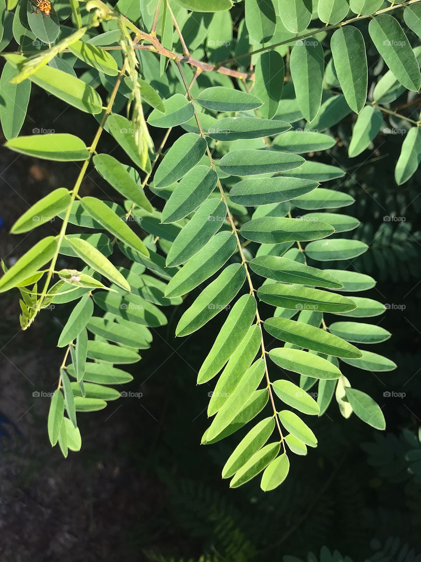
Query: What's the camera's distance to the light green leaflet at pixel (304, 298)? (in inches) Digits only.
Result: 8.5
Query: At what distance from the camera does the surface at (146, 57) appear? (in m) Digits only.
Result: 0.259
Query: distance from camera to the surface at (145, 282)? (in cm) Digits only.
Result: 29.0
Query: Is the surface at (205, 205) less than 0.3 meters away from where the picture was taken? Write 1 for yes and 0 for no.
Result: 1
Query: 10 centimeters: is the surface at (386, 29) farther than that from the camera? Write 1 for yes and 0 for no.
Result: 1
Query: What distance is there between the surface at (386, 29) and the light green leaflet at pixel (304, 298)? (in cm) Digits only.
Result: 12.5
